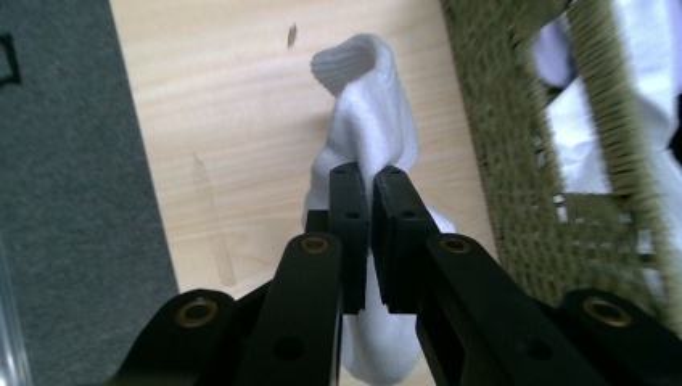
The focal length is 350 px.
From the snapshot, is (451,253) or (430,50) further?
(430,50)

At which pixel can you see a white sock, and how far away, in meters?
(365, 127), 0.117 meters

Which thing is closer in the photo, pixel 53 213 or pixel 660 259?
pixel 660 259

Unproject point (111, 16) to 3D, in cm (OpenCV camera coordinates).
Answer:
(-55.2, -42.5, 83.3)

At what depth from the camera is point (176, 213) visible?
0.228 m

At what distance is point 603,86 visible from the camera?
13.4 centimetres

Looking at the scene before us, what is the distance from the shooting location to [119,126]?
0.829 m

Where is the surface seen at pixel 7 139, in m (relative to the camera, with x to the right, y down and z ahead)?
(-0.782, -0.127, 0.812)

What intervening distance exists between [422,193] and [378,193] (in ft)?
0.479

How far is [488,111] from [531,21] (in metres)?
0.061

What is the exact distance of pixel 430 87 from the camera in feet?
0.796

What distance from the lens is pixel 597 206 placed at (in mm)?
151

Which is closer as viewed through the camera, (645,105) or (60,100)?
(645,105)

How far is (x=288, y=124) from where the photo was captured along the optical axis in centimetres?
23.5

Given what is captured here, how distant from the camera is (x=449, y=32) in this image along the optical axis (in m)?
0.240

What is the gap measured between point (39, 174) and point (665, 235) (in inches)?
42.53

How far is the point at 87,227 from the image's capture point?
822mm

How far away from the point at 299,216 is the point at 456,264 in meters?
0.171
